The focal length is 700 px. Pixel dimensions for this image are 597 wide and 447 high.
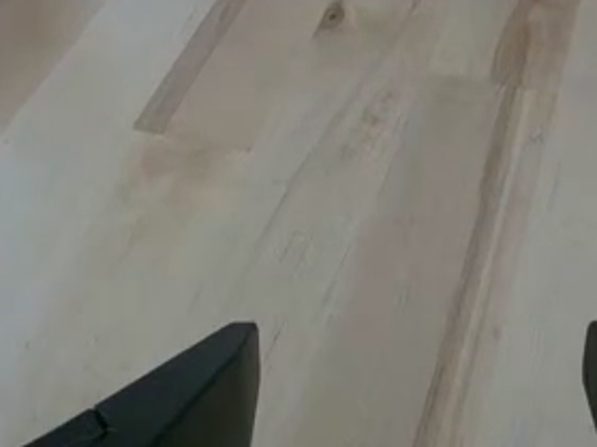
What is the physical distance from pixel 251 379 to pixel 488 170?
0.12 m

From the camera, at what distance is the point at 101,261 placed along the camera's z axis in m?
0.20

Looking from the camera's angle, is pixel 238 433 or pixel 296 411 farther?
pixel 296 411

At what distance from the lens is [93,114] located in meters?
0.24

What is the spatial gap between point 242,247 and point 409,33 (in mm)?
99

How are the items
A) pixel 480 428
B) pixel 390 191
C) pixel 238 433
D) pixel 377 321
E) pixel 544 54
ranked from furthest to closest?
pixel 544 54, pixel 390 191, pixel 377 321, pixel 480 428, pixel 238 433

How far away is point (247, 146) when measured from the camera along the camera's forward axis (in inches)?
8.66

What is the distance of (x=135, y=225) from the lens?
0.687ft

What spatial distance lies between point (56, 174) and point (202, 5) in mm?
86

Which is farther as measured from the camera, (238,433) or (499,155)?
(499,155)

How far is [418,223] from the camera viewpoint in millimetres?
193

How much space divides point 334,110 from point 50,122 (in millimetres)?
96

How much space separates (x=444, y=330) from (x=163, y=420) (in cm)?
11.3

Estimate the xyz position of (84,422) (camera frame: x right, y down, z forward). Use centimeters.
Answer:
(-2.2, 2.0, 7.3)

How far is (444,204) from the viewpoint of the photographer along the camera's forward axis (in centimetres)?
19.5

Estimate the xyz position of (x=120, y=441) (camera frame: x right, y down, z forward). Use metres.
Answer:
(-0.017, 0.021, 0.068)

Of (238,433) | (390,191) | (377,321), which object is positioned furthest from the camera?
(390,191)

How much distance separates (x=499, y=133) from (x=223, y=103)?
3.55 inches

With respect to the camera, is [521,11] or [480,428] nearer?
[480,428]

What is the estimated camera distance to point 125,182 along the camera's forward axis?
8.66 inches

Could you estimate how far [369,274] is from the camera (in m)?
0.19

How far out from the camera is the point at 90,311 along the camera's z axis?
0.640 feet

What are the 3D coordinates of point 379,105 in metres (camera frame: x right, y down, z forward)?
(0.026, -0.038, 0.221)
